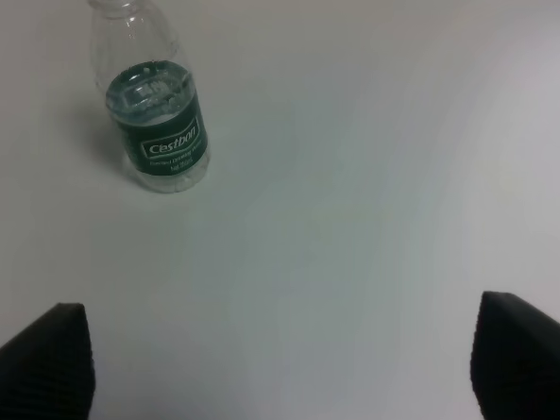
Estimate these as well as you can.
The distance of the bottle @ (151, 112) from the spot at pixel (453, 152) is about 22.7 cm.
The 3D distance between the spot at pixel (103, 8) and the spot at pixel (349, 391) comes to 25.1 cm.
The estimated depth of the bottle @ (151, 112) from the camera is 33.3 cm.
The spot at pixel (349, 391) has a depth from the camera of 33.2 cm.
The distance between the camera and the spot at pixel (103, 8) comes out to 29.8 cm.
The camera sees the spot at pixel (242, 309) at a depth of 36.5 cm.
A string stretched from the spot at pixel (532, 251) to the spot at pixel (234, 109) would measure 24.7 cm.
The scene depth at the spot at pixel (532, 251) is 37.8 cm.
